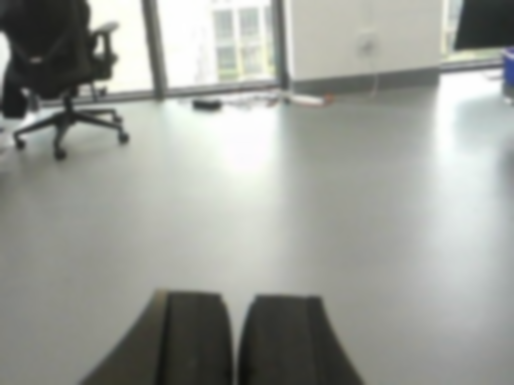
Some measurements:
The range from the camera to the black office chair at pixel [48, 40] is 3.20 meters.
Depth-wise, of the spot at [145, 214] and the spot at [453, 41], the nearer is the spot at [145, 214].
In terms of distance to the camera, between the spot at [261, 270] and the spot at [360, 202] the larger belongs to the spot at [360, 202].
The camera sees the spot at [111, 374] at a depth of 0.09 meters.
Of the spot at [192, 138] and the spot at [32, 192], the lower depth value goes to the spot at [32, 192].
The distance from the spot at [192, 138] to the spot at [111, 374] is 3.31 meters.
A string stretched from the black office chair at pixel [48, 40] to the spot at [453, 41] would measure 2.42 meters.
